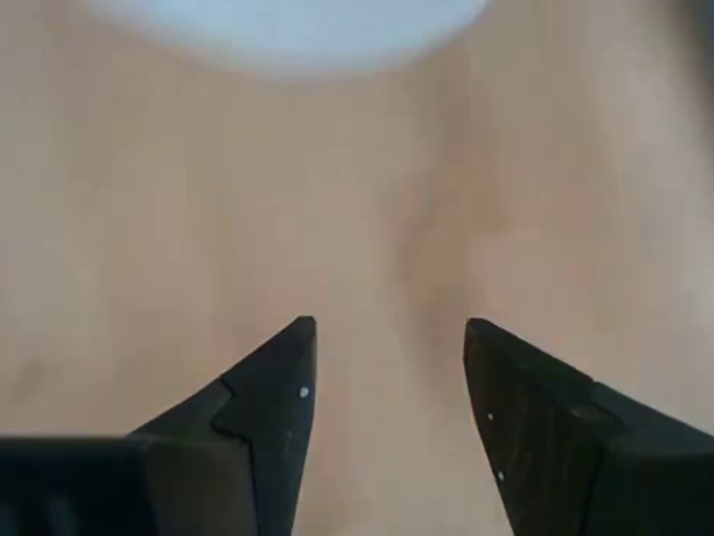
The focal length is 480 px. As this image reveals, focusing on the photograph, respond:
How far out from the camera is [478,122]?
1.021ft

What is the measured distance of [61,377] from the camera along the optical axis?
22.1cm

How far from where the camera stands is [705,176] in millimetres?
364

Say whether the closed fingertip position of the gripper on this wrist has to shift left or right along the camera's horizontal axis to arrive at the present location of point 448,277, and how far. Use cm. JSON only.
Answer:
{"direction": "right", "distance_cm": 4.5}

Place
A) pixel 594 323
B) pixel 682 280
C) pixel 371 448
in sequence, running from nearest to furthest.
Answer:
pixel 371 448
pixel 594 323
pixel 682 280

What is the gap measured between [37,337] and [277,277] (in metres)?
0.115

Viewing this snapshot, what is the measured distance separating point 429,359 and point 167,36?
230 mm

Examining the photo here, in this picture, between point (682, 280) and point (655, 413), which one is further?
point (682, 280)

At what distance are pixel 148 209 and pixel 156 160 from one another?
0.088 feet

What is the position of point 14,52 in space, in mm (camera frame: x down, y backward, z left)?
(-108, -237, 172)

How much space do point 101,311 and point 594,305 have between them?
0.290 meters

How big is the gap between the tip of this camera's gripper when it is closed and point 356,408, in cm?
16.1

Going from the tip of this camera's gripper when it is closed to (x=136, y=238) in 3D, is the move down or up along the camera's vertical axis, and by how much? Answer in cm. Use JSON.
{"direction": "up", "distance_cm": 3.2}

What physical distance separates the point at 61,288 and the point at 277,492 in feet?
0.660

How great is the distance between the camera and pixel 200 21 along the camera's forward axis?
0.267 metres

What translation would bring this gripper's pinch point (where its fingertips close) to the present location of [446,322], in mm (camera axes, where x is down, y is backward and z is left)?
(14, -174, -43)

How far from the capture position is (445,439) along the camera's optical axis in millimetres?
272

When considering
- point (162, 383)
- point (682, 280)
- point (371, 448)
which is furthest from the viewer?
point (682, 280)

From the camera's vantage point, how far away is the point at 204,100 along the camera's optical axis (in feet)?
0.859

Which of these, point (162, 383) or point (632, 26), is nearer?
point (162, 383)

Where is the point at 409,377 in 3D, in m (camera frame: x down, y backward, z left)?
(0.061, -0.272, -0.029)

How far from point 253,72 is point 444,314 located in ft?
0.579

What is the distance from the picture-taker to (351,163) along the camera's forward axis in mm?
282

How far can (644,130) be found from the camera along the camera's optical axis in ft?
1.158

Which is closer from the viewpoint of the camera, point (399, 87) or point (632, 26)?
point (399, 87)

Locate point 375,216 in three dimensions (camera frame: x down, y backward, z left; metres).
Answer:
(-0.030, -0.281, -0.011)

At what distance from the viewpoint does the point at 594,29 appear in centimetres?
35.4
